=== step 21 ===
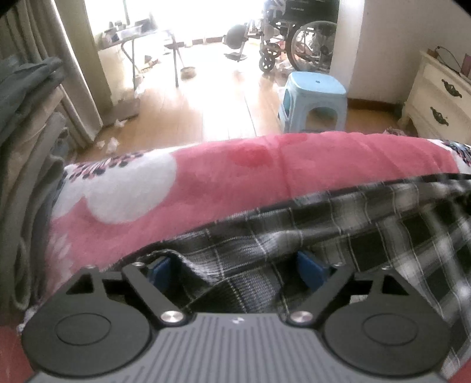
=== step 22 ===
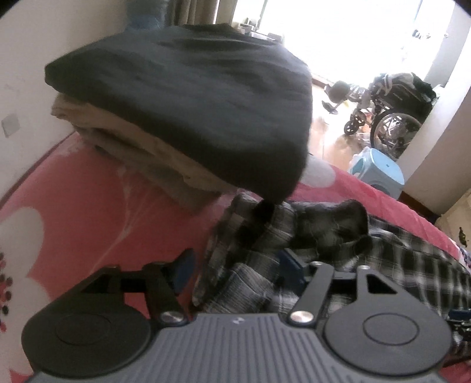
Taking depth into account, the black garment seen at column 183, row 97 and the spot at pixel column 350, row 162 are 1367 millimeters apart.
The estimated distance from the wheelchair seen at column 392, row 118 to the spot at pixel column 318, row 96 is 918 millimeters.
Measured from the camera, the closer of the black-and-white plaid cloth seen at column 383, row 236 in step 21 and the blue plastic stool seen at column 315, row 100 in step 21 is the black-and-white plaid cloth.
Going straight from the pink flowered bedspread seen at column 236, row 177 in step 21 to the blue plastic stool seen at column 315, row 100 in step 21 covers 818 millimeters.
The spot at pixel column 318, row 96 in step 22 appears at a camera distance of 2046 millimeters.
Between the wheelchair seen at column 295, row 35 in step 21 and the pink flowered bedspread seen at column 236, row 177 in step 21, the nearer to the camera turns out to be the pink flowered bedspread.
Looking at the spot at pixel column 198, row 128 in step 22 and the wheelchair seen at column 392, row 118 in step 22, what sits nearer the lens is the spot at pixel column 198, row 128 in step 22.
